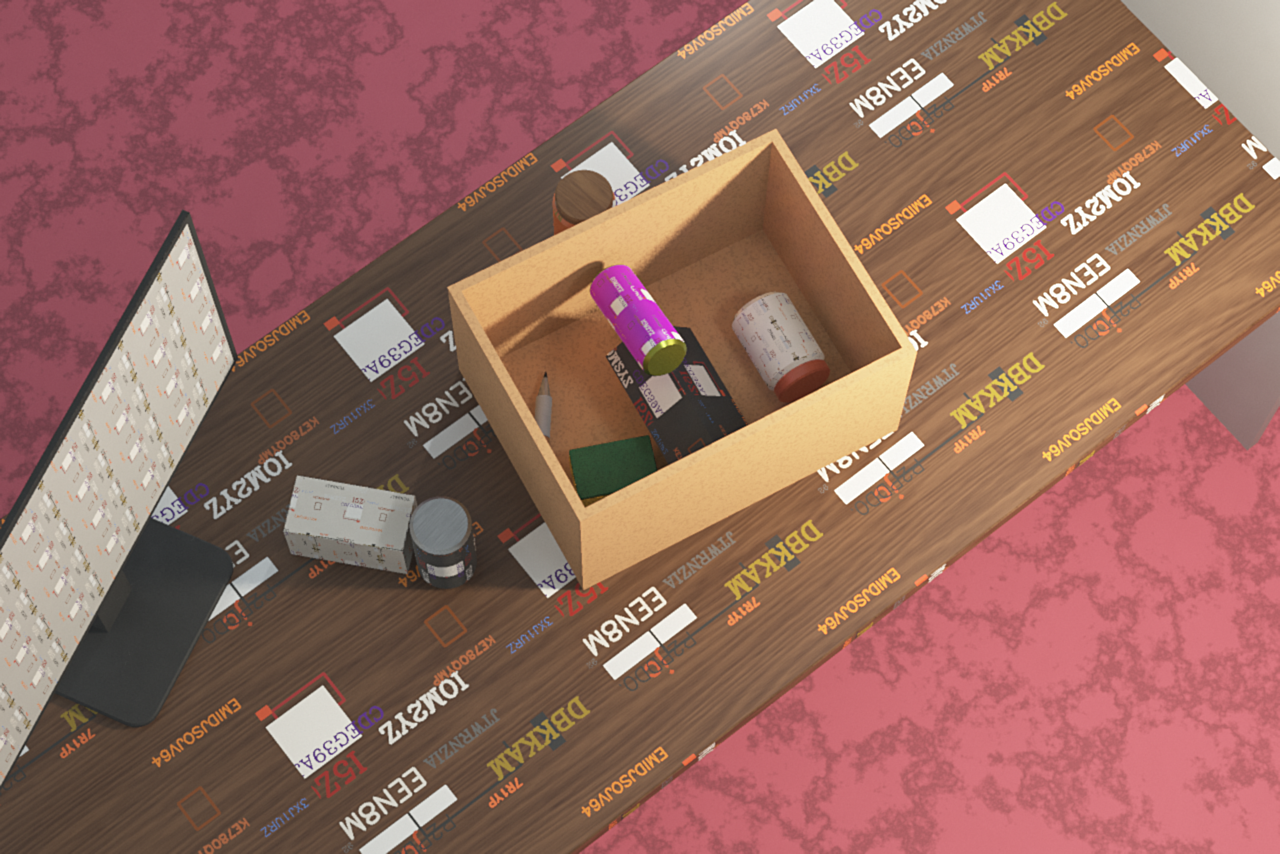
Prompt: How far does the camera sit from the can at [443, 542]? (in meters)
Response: About 2.84 m.

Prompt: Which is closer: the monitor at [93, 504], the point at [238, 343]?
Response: The monitor at [93, 504].

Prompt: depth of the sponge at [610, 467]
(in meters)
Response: About 2.96 m.

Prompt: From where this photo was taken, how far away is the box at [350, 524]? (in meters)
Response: About 2.90 m.

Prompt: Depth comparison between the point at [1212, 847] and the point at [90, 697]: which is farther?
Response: The point at [1212, 847].

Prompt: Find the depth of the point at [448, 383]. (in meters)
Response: About 3.04 m.

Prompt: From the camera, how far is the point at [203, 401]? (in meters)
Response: About 2.88 m.

